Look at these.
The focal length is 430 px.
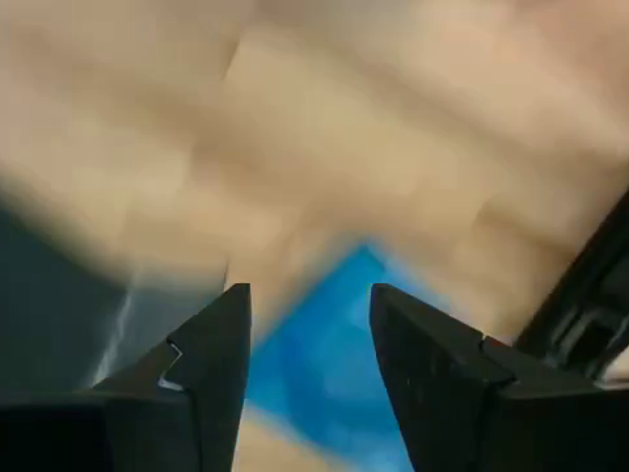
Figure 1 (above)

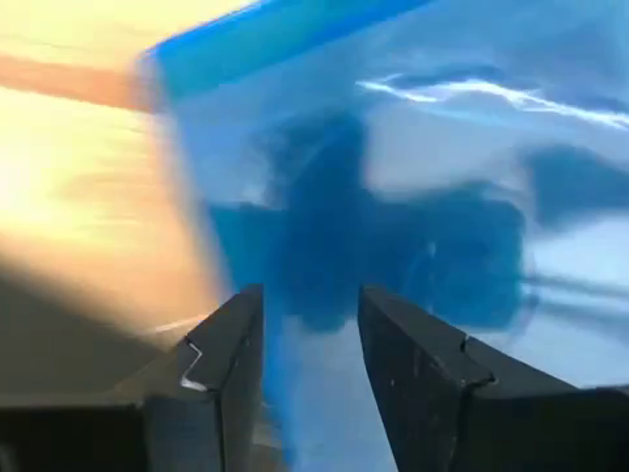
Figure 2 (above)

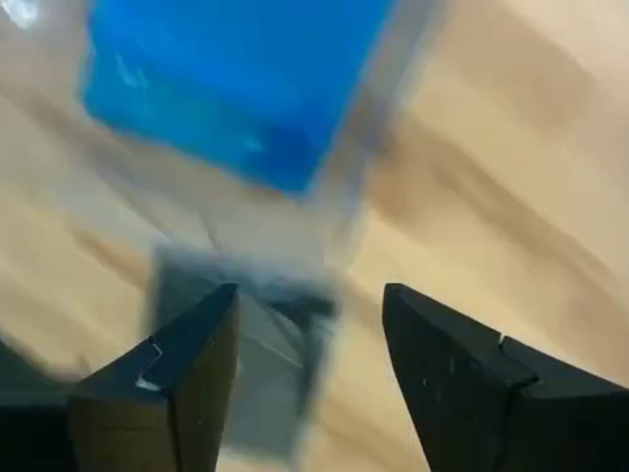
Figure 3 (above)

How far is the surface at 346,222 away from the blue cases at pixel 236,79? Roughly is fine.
Straight line: 4 inches.
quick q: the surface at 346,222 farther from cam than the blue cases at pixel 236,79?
yes
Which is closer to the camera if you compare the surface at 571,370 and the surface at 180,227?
The surface at 571,370.
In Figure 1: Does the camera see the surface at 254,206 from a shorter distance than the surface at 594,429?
no
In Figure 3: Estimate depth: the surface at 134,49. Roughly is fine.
Roughly 8 inches from the viewpoint.
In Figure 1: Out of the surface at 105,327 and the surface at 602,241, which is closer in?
The surface at 105,327 is nearer.
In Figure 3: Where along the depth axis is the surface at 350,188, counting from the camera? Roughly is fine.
10 inches or so.
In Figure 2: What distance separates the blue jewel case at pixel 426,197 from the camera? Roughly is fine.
5 inches from the camera.
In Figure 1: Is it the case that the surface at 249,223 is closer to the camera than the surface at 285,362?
yes
